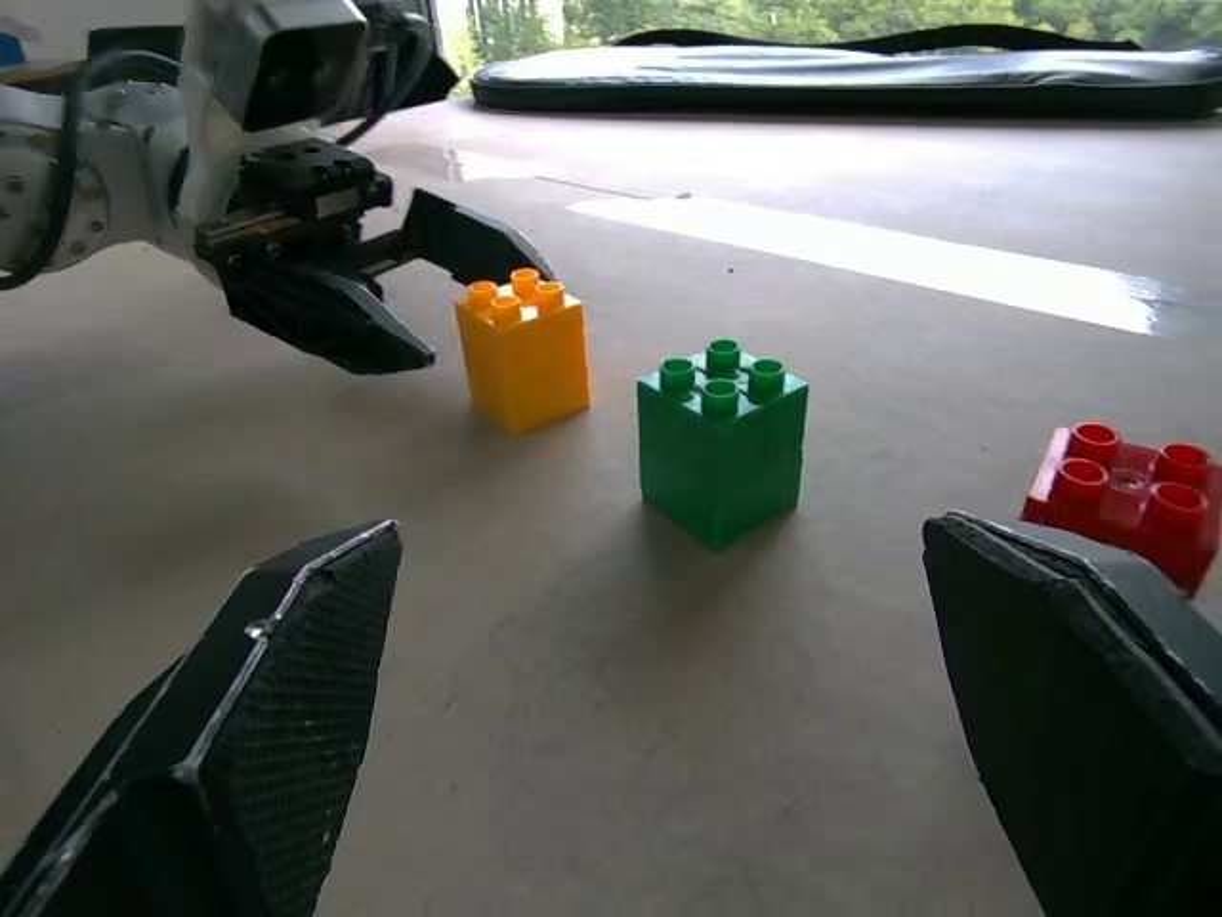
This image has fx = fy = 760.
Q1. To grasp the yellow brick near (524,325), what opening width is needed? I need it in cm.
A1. 4.1cm.

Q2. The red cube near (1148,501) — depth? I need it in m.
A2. 0.145m.

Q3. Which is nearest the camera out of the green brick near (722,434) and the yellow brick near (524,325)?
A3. The green brick.

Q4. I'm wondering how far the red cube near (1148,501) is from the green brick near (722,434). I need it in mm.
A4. 86mm.

